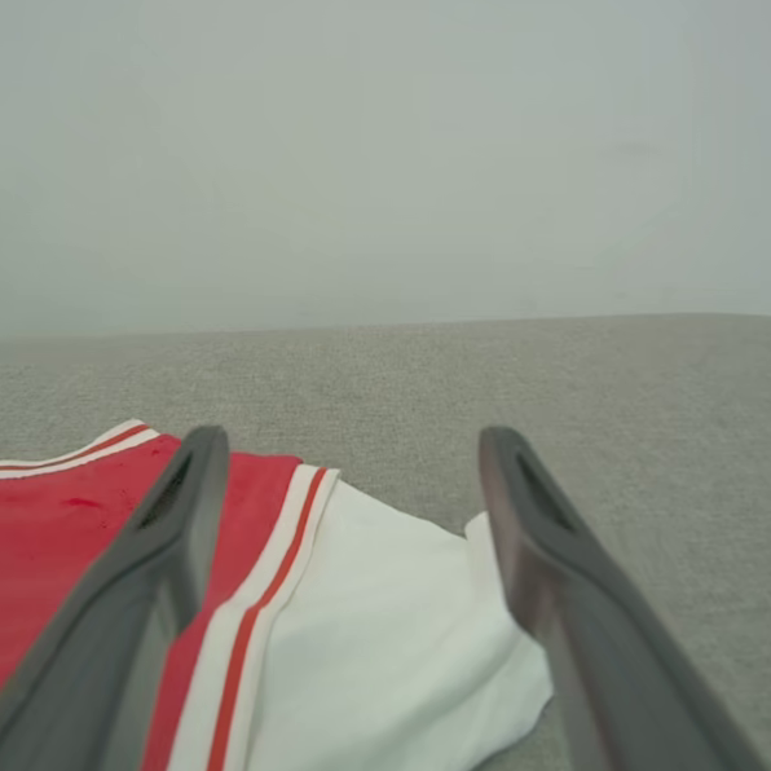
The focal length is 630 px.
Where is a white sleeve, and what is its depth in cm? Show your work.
Location: (406, 688)
Edge pixels: (262, 675), (523, 735)
Size in the image = √((523 − 262)² + (735 − 675)²) = 268 px
Physical size ≈ 7.5 cm
Depth = focal length × physical size ÷ size in the image = 630 × 7.5 ÷ 268 = 17.6 cm
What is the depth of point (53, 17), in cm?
44.9
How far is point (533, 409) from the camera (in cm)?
30.0
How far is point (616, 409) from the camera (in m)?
0.299
